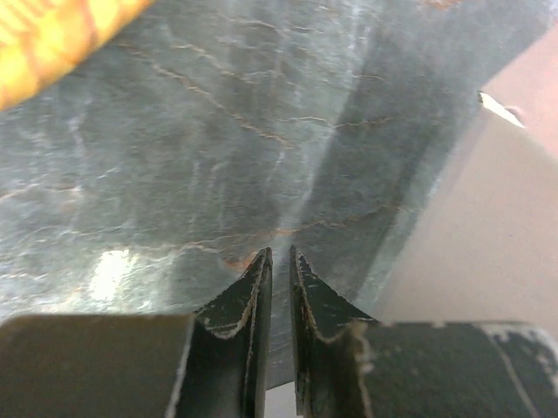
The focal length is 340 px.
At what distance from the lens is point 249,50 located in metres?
0.122

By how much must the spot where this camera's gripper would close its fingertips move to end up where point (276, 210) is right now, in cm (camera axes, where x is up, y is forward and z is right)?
(1.9, 1.6, -0.2)

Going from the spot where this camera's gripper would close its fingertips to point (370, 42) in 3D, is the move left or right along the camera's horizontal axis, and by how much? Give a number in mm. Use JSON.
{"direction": "right", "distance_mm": 40}

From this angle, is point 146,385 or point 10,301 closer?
point 146,385

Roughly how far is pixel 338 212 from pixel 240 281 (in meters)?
0.106

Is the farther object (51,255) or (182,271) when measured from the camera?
(182,271)

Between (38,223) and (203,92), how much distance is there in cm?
6.9

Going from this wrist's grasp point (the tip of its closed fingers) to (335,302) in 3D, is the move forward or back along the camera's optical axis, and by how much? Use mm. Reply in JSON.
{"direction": "back", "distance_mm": 64}

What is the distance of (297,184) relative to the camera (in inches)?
6.54

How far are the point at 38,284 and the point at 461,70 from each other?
235 millimetres

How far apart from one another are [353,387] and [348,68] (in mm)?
144

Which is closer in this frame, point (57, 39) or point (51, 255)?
point (57, 39)

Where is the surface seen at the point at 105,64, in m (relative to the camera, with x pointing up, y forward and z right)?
(0.043, 0.099, -0.052)

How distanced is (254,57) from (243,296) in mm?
86

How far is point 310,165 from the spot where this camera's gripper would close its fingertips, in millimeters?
46

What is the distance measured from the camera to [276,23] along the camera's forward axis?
0.123m

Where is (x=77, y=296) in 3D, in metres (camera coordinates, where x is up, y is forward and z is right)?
(-0.032, 0.127, -0.077)

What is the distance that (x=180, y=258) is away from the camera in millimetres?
146

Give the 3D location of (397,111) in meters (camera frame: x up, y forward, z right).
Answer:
(0.053, 0.184, 0.061)

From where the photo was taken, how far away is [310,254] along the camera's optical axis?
0.650 feet

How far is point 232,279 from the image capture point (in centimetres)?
17.0

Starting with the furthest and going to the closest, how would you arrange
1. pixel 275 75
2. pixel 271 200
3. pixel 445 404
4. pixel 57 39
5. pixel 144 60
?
pixel 271 200 > pixel 275 75 > pixel 144 60 > pixel 57 39 > pixel 445 404

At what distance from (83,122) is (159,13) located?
40 mm

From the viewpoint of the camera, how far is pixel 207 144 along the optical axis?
0.129 m

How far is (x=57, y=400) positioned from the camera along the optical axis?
29mm

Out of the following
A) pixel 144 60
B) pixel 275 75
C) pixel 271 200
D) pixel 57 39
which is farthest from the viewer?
pixel 271 200

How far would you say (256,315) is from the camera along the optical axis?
0.078 m
